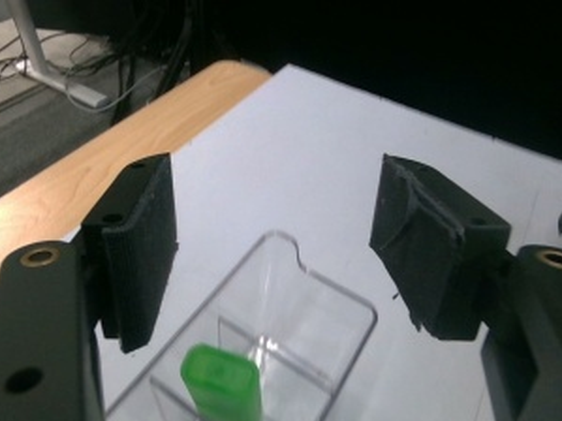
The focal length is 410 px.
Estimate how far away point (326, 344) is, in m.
0.21
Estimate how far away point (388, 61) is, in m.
1.07
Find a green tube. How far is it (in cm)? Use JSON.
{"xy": [224, 384], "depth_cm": 12.9}
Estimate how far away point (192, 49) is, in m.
1.45
